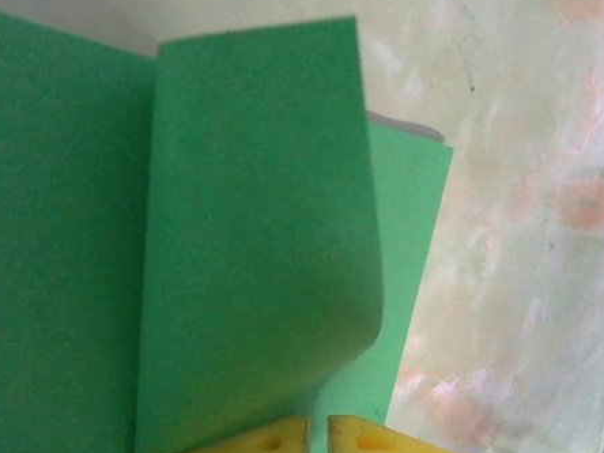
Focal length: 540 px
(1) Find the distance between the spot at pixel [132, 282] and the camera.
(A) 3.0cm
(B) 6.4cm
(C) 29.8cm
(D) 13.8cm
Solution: B
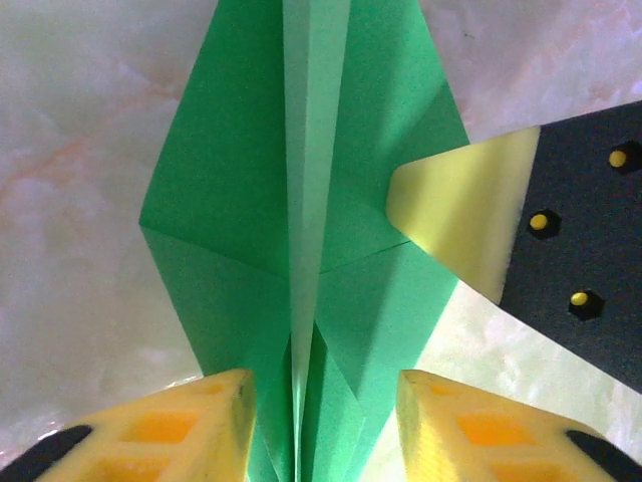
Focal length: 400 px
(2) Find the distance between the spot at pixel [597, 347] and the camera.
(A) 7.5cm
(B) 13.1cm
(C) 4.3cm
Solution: A
